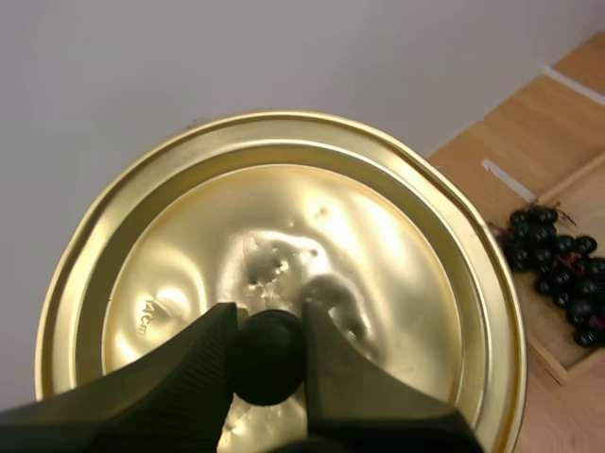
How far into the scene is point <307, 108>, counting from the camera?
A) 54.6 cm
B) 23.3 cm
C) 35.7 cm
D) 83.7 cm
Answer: C) 35.7 cm
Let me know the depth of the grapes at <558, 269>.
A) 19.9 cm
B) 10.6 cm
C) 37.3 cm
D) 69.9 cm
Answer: C) 37.3 cm
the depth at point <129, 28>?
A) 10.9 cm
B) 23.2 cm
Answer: B) 23.2 cm
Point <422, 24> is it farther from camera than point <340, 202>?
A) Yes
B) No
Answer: A) Yes
